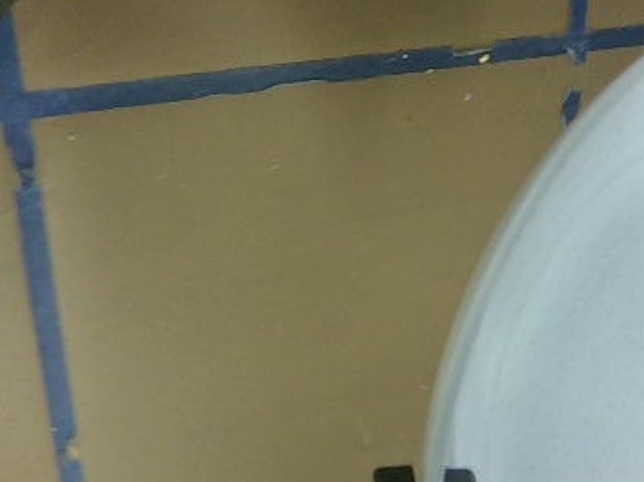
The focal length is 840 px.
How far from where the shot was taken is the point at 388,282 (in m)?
0.40

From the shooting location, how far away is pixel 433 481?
0.511 feet

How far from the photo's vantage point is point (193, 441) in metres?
0.39

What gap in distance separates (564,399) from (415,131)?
0.684 ft

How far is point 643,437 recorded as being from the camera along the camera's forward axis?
0.18 meters

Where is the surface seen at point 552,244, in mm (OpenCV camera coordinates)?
(45, 1, 163)

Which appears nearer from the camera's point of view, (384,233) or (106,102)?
(106,102)

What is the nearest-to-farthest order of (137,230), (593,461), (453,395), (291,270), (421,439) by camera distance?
(453,395) → (593,461) → (137,230) → (291,270) → (421,439)

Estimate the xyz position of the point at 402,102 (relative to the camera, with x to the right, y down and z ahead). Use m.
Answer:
(0.035, -0.059, 0.360)

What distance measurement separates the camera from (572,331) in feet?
0.57

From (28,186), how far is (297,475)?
7.84 inches

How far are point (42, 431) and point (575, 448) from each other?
25.6 cm

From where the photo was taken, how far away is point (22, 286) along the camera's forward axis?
33.5cm

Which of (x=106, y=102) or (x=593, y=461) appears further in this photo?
(x=106, y=102)

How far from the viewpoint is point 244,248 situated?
14.25 inches

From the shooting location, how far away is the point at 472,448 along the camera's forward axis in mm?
164

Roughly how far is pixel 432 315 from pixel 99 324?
158 mm

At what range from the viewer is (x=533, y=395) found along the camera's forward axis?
173 mm

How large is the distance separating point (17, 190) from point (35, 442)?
115 millimetres

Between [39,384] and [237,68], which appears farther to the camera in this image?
[39,384]

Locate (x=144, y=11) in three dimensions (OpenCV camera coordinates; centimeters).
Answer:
(-6.4, -8.4, 30.8)

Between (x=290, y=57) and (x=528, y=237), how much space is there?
0.20m

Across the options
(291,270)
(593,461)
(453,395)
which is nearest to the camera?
(453,395)
